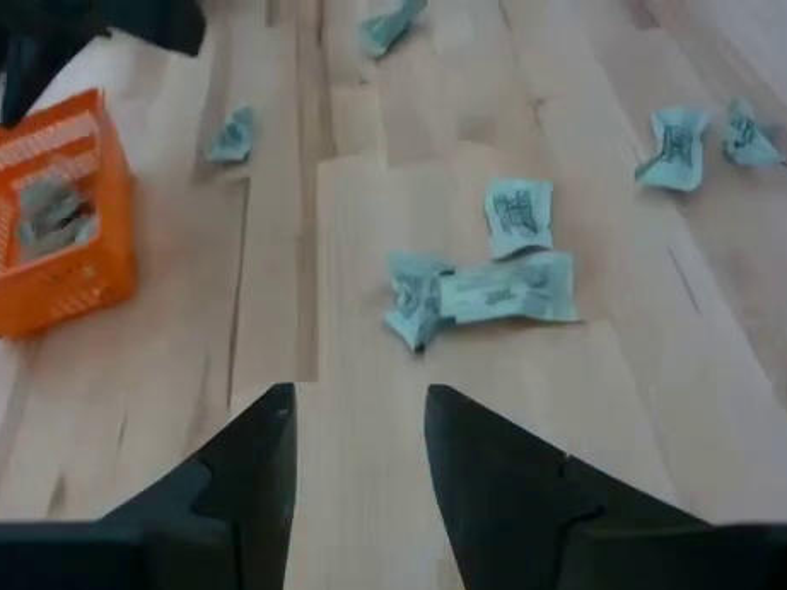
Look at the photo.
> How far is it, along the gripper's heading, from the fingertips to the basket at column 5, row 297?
~17.6 cm.
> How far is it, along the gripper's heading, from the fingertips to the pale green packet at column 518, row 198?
~18.8 cm.
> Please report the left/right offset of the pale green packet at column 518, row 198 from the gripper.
9.4 cm to the right.
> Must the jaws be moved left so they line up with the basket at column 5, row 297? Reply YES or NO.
YES.
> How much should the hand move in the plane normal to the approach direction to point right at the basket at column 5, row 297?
17.1 cm to the left, 3.6 cm down.
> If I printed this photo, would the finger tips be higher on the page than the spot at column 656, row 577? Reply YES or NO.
YES.
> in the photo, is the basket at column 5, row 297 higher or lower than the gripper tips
Higher.
